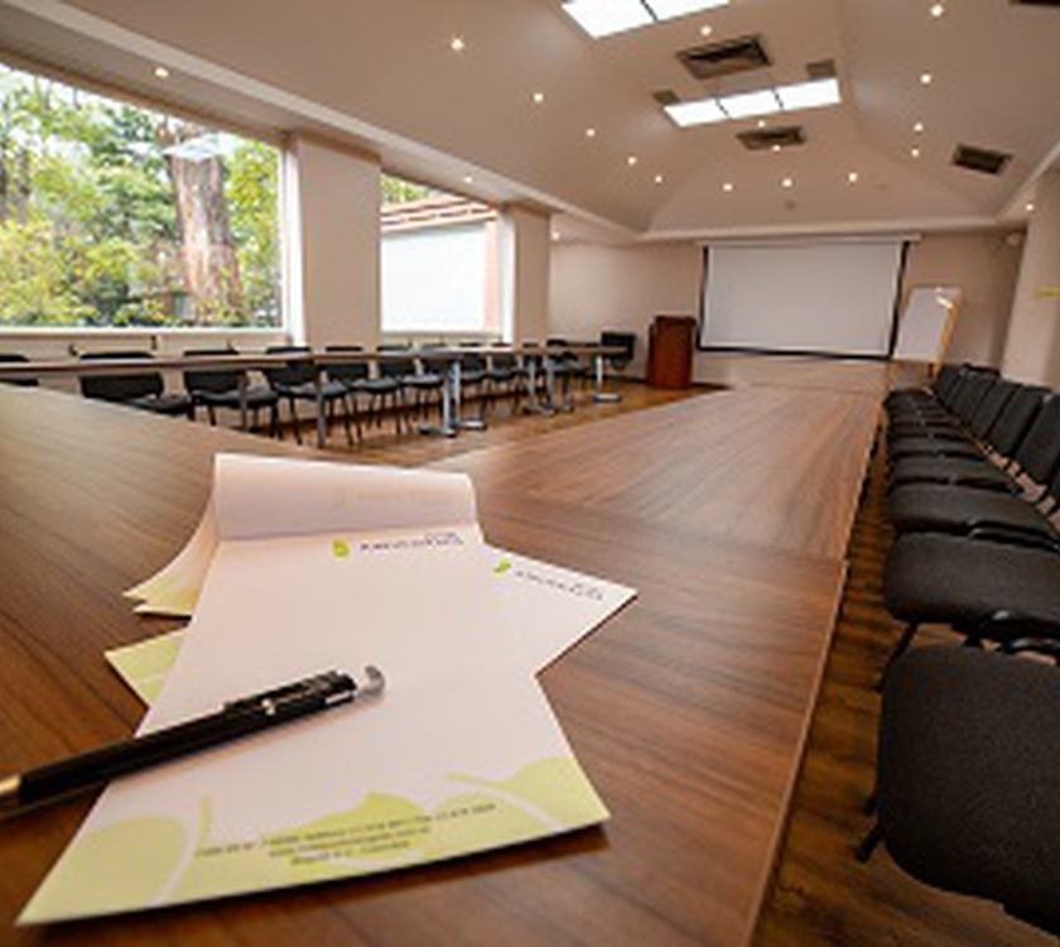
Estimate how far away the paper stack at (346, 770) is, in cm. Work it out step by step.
Opposite edges: (21, 923), (634, 593)
Actual size ≈ 42.7 cm
Apparent size = sqrt((634 - 21)^2 + (923 - 593)^2) = 696 px
Focal length ≈ 620 px
Distance = focal length * actual size / apparent size = 620 * 42.7 / 696 = 38.0 cm
